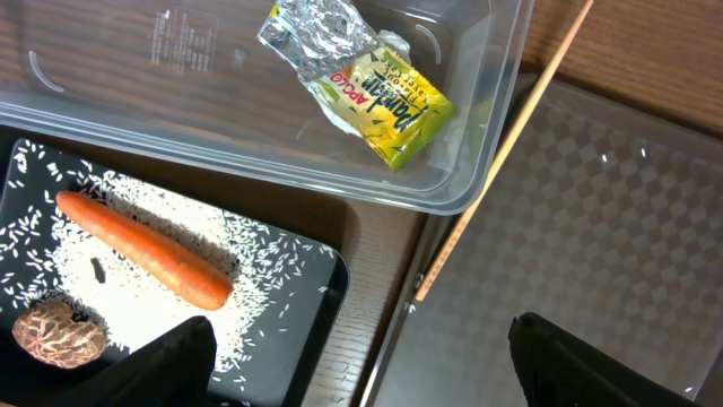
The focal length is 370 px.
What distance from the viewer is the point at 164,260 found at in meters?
0.257

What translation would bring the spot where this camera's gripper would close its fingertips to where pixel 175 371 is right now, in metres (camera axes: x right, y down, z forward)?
(-0.039, 0.001, -0.019)

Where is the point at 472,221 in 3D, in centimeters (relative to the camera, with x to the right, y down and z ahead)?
(8.4, 1.3, 28.6)

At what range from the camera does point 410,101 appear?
0.236 metres

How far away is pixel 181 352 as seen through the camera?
0.079 m

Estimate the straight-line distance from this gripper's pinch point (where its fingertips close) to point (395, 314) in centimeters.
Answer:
21.1

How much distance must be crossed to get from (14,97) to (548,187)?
1.297ft

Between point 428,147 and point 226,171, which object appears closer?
point 226,171

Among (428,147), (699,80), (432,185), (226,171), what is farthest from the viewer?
(699,80)

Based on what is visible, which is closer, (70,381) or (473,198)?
(473,198)

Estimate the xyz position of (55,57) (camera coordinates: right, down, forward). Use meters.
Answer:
(-0.217, -0.103, 0.255)

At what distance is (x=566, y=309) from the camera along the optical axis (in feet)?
0.990

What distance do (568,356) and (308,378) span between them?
25.0 cm

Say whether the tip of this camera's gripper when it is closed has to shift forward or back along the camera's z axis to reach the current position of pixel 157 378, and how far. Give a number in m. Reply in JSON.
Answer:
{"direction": "back", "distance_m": 0.025}

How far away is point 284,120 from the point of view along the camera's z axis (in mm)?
269

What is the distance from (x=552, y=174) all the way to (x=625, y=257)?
95mm

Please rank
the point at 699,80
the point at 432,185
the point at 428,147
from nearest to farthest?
1. the point at 432,185
2. the point at 428,147
3. the point at 699,80

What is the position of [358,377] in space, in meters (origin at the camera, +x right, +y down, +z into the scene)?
(-0.005, 0.146, 0.309)

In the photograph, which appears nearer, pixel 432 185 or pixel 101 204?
pixel 432 185

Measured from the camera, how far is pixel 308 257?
0.286 m

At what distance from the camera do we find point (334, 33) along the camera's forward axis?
220 millimetres

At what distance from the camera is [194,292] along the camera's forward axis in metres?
0.257

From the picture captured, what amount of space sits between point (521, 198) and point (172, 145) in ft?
0.795

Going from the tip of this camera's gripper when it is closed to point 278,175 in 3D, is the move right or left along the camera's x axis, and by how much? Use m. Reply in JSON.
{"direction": "left", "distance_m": 0.041}

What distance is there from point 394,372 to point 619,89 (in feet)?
0.932

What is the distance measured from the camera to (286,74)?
262 millimetres

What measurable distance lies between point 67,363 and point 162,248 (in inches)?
4.71
